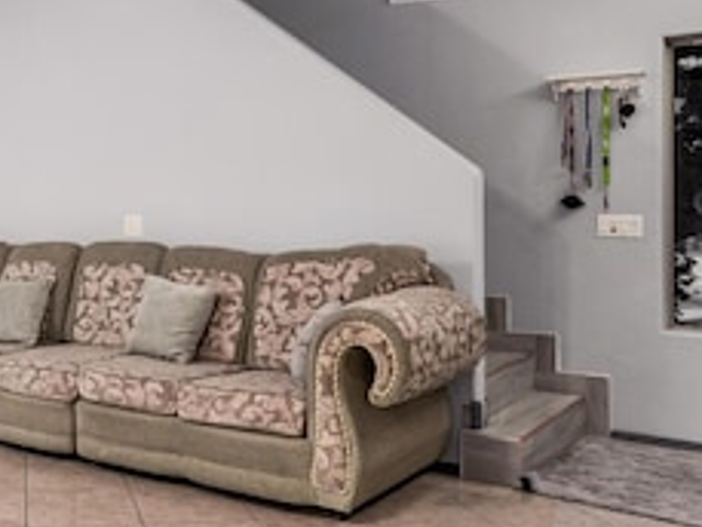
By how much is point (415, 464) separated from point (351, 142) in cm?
152

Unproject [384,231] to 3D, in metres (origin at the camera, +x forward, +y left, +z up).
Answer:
(4.64, -0.13, 0.16)

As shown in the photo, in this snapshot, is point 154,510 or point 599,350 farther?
point 599,350

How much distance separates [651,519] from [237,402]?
1.64 meters

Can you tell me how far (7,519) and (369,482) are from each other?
142 cm

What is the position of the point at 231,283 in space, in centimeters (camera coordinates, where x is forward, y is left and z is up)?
(457, 60, -9)

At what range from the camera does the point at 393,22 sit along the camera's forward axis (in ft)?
18.6

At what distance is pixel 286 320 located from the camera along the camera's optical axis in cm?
438

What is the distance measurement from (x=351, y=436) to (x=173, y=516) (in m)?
0.77

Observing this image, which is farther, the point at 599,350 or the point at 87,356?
the point at 599,350

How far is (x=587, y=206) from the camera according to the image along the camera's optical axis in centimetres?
525

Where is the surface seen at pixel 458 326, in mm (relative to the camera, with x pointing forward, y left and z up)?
(4037, -394, -244)

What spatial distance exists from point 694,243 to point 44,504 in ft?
11.2

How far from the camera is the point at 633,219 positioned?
516cm

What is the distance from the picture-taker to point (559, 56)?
17.2 feet

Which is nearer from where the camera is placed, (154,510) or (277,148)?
(154,510)

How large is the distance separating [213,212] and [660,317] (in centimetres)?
226

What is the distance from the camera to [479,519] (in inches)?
155

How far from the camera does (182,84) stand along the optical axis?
16.3ft

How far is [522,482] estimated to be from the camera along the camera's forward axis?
4393 mm

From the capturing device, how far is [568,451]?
4942mm
